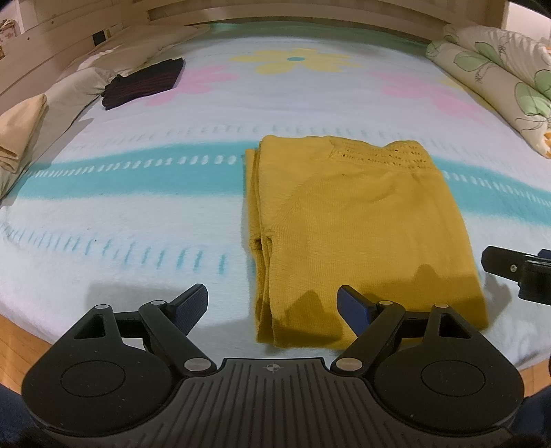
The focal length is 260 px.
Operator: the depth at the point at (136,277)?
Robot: 20.6 cm.
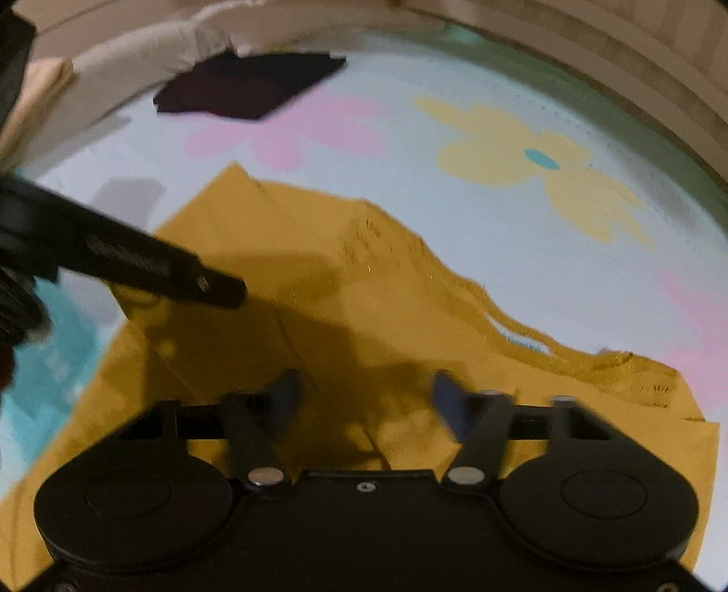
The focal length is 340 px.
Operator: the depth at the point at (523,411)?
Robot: 8.5 cm.
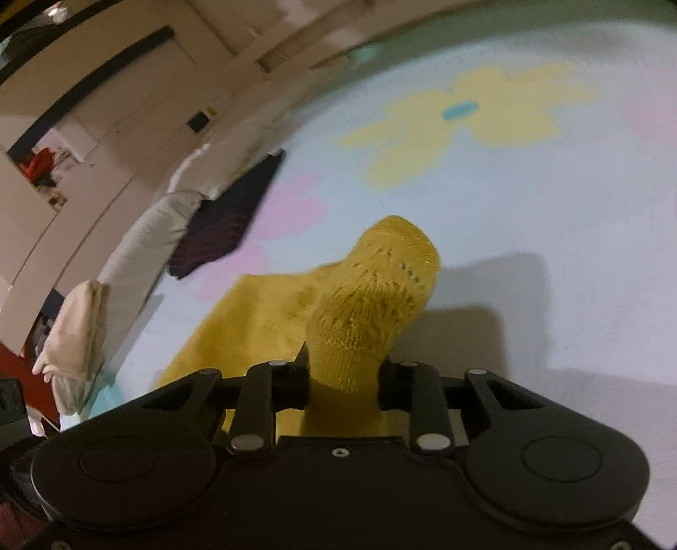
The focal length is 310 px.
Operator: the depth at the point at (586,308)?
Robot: 12.6 cm.
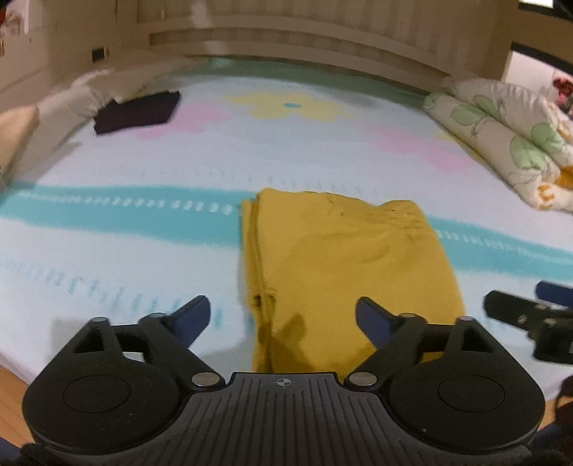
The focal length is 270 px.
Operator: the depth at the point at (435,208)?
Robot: 37.5 cm.
